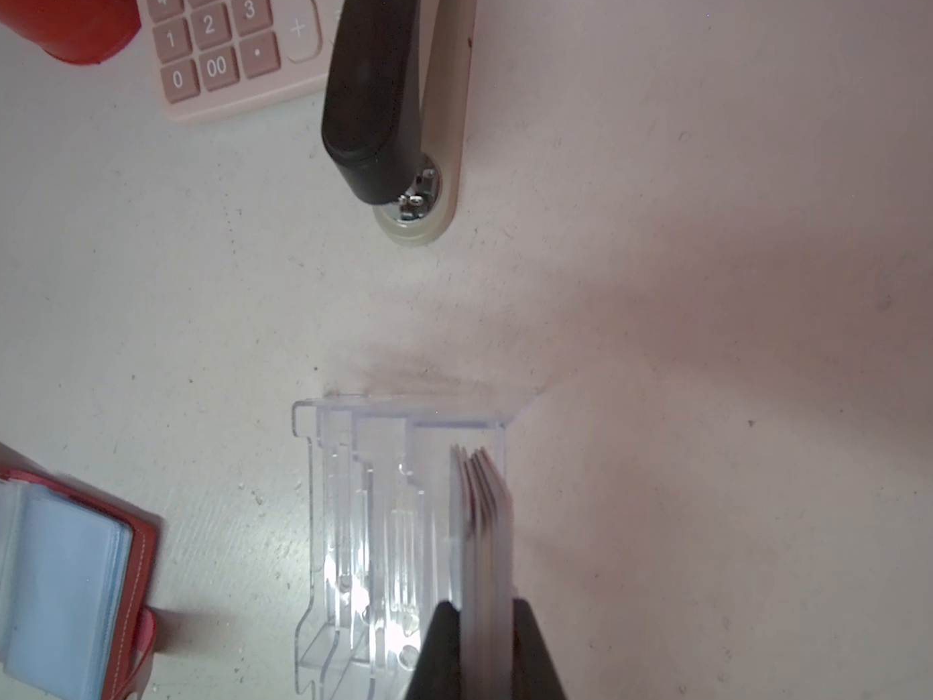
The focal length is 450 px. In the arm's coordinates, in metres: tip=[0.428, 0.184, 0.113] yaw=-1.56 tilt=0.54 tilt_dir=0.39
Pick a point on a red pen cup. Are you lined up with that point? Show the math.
Red pen cup: pixel (72, 10)
Spot straight below the gripper: (518, 504)
Error right in the image ≈ -0.207 m
Error up in the image ≈ 0.215 m
Image right, in the arm's axes = (cos(yaw), sin(yaw)) = (cos(-1.56), sin(-1.56)) = (0.011, -1.000)
Image up, in the arm's axes = (-sin(yaw), cos(yaw)) = (1.000, 0.011)
Move = error right × image right + error up × image up = -0.207 × (0.011, -1.000) + 0.215 × (1.000, 0.011) = (0.213, 0.209) m
Target = tip + move = (0.428, 0.184) + (0.213, 0.209) = (0.641, 0.393) m
Distance to move = √(0.213² + 0.209²) = 0.298 m
Lined up (within 0.02 m)? 0.298 ≥ 0.02, so no
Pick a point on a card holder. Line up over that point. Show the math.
Card holder: pixel (14, 574)
Spot straight below the gripper: (518, 504)
Error right in the image ≈ -0.277 m
Error up in the image ≈ -0.049 m
Image right, in the arm's axes = (cos(yaw), sin(yaw)) = (cos(-1.56), sin(-1.56)) = (0.011, -1.000)
Image up, in the arm's axes = (-sin(yaw), cos(yaw)) = (1.000, 0.011)
Move = error right × image right + error up × image up = -0.277 × (0.011, -1.000) + (-0.049) × (1.000, 0.011) = (-0.052, 0.276) m
Target = tip + move = (0.428, 0.184) + (-0.052, 0.276) = (0.376, 0.460) m
Distance to move = √((-0.052)² + 0.276²) = 0.281 m
Lined up to begin with (within 0.02 m)? 0.281 ≥ 0.02, so no
